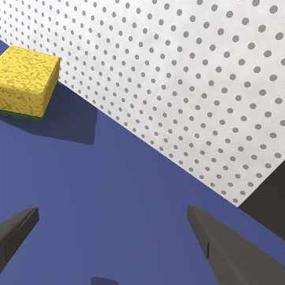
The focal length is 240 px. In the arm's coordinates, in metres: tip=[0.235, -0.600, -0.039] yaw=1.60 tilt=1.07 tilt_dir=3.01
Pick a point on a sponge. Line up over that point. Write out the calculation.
Sponge: pixel (19, 84)
Going straight down, the gripper lands at: (98, 247)
Gap right in the picture: about -0.092 m
Gap up in the picture: about 0.121 m
Picture right, in the arm's axes = (cos(yaw), sin(yaw)) = (cos(1.60), sin(1.60)) = (-0.029, 1.000)
Picture up, in the arm's axes = (-sin(yaw), cos(yaw)) = (-1.000, -0.029)
Move = gap right * picture right + gap up * picture up = -0.092 * (-0.029, 1.000) + 0.121 * (-1.000, -0.029) = (-0.118, -0.096) m
New position = tip + move = (0.235, -0.600) + (-0.118, -0.096) = (0.117, -0.696) m
Distance to move = sqrt((-0.118)^2 + (-0.096)^2) = 0.152 m
Already lined up (within 0.02 m)? 0.152 >= 0.02, so no
